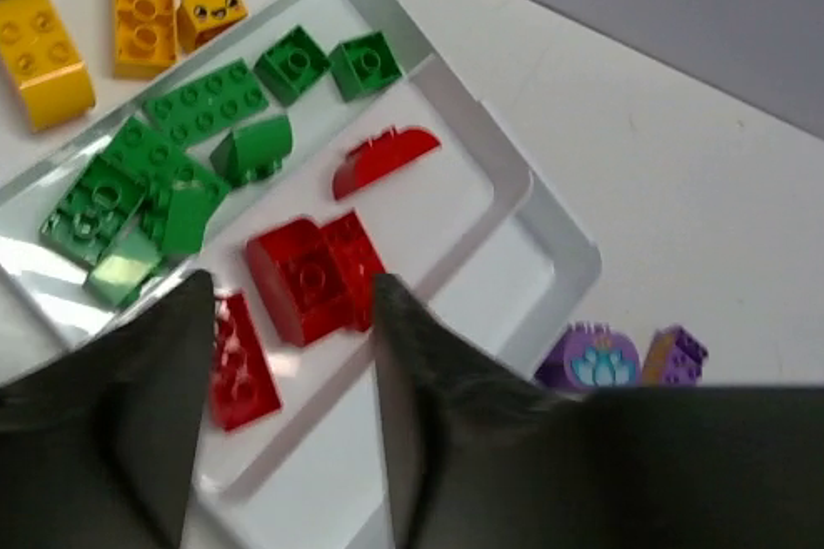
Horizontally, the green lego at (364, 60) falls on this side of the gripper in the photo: right
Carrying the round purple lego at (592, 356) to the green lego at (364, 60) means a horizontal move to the left in the frame.
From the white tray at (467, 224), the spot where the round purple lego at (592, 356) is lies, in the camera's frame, 7.5 cm to the right, 8.2 cm down and 1.4 cm back.
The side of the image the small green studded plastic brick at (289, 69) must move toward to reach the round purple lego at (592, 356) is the right.
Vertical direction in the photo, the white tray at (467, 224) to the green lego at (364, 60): up.
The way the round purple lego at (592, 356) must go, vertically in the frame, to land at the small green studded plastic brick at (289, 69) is up.
